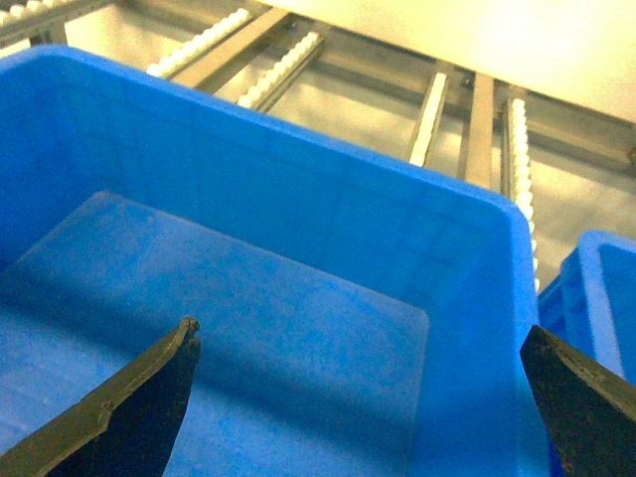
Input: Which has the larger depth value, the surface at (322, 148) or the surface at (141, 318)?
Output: the surface at (141, 318)
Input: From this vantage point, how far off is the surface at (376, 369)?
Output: roughly 367 millimeters
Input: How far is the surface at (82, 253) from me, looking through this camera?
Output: roughly 389 millimeters
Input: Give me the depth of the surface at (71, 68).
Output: roughly 330 millimeters
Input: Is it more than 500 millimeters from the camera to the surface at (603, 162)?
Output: yep
